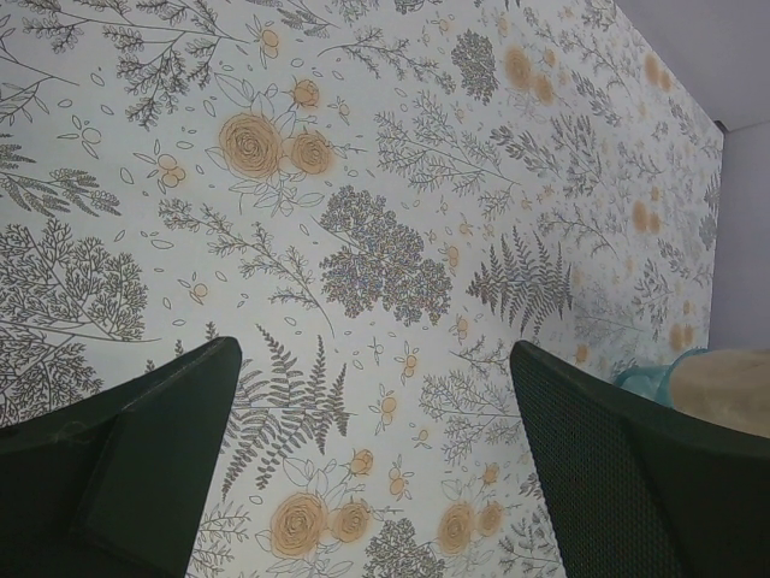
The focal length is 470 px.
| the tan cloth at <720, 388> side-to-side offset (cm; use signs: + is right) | +31.4 |
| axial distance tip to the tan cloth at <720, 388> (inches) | 4.9 |
